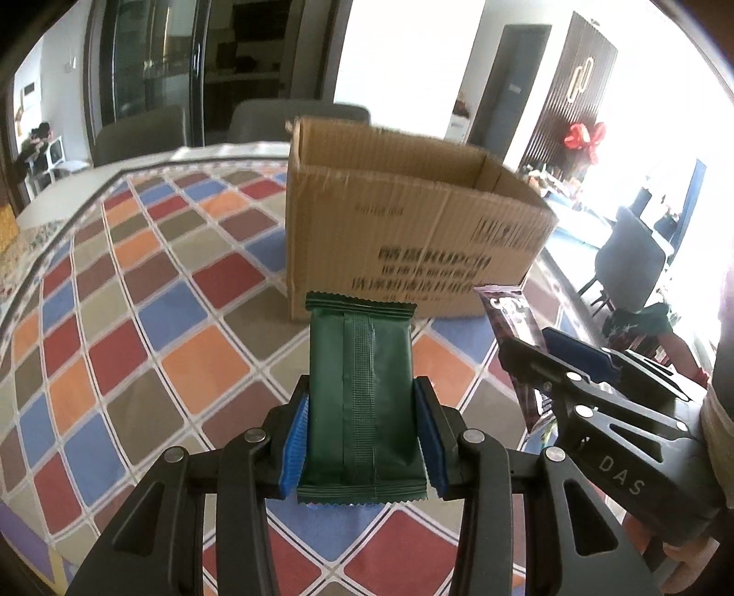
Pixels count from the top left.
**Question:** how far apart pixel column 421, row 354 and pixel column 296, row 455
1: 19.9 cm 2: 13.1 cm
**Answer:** 1

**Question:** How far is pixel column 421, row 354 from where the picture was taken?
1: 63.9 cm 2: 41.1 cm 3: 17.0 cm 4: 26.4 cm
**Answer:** 4

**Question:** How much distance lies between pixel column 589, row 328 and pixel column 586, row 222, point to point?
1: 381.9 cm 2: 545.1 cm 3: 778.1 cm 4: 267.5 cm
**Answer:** 4

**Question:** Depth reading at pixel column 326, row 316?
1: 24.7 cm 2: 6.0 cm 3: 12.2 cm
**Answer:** 3

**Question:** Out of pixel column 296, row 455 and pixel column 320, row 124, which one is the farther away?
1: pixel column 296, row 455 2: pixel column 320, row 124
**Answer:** 2

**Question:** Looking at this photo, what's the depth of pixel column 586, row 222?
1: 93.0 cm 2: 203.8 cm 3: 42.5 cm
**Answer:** 2

